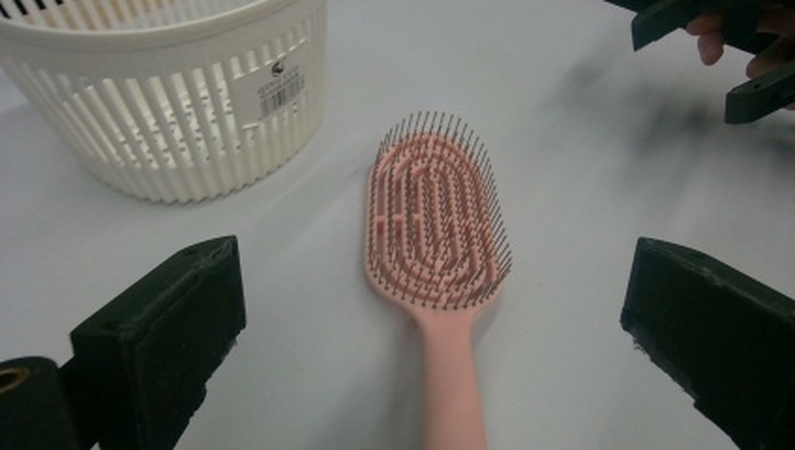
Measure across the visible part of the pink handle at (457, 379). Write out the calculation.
Actual span ≈ 2.0 cm
Endpoints: (427, 381), (476, 379)
Apparent span = sqrt((476 - 427)^2 + (381 - 379)^2) = 49 px
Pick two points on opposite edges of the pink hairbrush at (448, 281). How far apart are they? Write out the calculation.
Actual span ≈ 6.4 cm
Endpoints: (372, 281), (499, 281)
Apparent span = 499 - 372 = 127 px
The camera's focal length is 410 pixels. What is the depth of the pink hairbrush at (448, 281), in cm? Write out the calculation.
Depth = focal length * actual span / apparent span = 410 * 6.4 / 127 = 20.7 cm
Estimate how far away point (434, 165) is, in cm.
24.3
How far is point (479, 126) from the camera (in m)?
0.30
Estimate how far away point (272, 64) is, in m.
0.19
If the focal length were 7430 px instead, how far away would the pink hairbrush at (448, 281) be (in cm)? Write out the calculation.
Depth = focal length * actual span / apparent span = 7430 * 6.4 / 127 = 374.4 cm
